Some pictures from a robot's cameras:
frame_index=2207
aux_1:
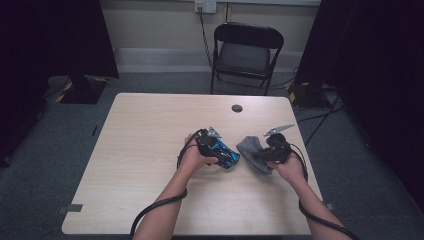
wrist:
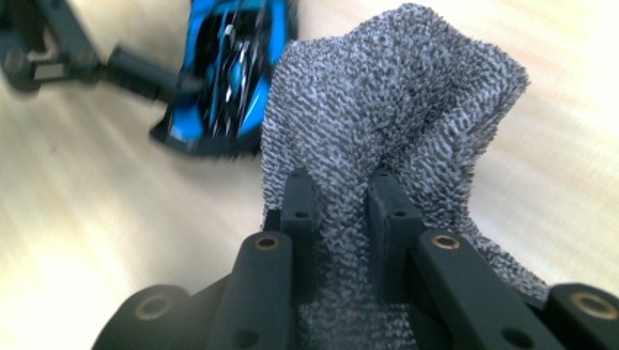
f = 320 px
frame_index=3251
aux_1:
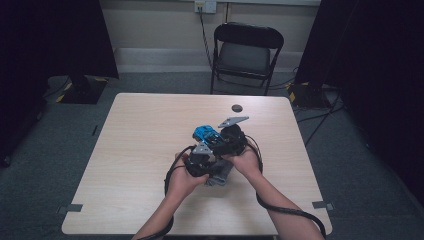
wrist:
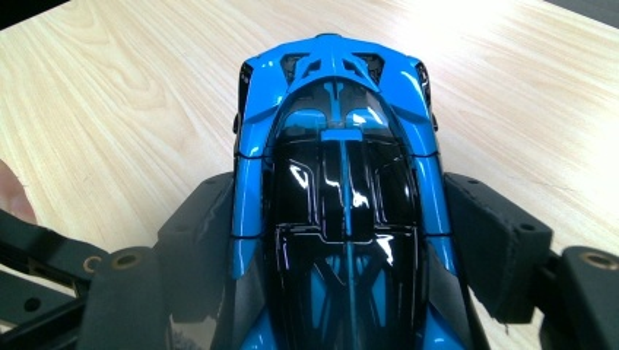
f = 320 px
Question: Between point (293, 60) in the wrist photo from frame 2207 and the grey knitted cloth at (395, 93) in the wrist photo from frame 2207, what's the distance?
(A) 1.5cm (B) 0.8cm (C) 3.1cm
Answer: C

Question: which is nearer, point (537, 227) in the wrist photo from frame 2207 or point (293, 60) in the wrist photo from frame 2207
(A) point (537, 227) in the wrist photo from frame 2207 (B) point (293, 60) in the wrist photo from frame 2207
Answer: B

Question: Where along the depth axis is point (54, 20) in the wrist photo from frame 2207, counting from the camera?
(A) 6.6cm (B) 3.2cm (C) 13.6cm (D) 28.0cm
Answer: C

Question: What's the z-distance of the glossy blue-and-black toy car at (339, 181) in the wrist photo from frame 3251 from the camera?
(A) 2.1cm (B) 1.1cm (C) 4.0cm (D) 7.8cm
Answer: D

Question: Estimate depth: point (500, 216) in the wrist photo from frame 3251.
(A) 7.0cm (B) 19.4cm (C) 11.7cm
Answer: A

